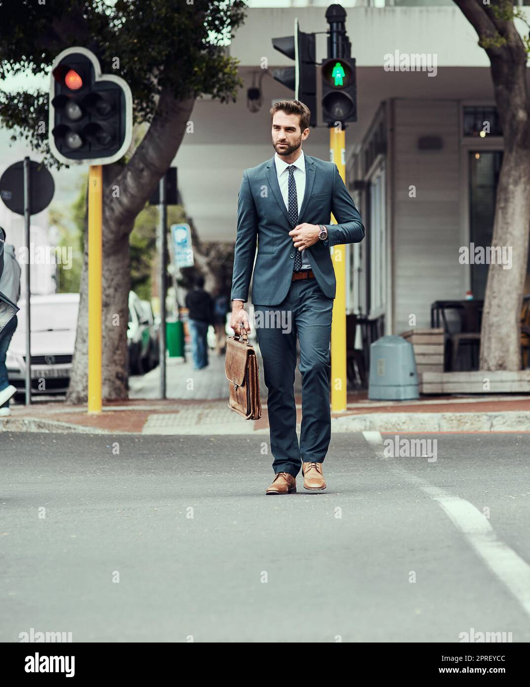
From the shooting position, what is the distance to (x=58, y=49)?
518 inches

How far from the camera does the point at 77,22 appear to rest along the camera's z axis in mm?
13766

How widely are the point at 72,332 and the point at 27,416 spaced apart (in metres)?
6.56

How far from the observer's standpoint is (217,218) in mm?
37031

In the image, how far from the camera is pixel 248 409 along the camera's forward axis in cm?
639

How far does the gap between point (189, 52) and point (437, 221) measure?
5696 mm

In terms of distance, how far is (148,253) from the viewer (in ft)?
209

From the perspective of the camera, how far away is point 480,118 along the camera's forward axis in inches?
692

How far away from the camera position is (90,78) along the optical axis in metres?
11.2

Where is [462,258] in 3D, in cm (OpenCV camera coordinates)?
(278, -120, 1727)

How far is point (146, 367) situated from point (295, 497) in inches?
738

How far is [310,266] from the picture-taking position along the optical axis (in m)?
6.41

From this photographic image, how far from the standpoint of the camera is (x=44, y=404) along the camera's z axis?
1427 cm

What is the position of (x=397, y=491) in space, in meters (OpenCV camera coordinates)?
(0.73, 0.81, 6.76)

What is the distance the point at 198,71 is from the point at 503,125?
3395 mm

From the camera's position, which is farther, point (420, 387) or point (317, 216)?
point (420, 387)

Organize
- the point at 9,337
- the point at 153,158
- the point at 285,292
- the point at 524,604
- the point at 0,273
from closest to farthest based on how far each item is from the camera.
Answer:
the point at 524,604 < the point at 285,292 < the point at 0,273 < the point at 9,337 < the point at 153,158

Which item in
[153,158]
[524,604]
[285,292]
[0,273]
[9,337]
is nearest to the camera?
[524,604]

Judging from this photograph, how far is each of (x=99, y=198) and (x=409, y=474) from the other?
5.05 metres

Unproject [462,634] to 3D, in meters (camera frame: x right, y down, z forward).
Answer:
(0.61, 0.89, 3.76)

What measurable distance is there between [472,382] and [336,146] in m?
3.63

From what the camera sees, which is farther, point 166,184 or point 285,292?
point 166,184

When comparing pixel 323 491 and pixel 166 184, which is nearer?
pixel 323 491
